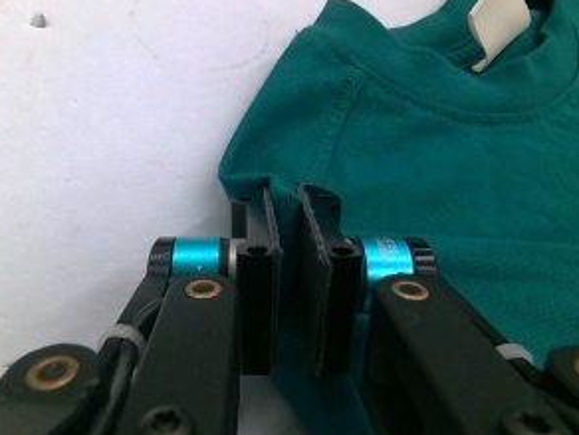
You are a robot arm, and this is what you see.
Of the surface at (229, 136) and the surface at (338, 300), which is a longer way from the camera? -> The surface at (229, 136)
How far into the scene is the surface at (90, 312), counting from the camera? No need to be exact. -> 92 mm
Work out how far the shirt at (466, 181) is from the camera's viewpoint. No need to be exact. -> 126 mm
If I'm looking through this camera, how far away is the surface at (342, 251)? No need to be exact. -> 81 mm
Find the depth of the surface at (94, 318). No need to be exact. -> 92 mm
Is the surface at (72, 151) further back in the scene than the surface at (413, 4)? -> No
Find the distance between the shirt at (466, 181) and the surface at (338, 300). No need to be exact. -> 67 mm
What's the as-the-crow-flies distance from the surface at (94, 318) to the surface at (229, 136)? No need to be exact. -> 61 mm
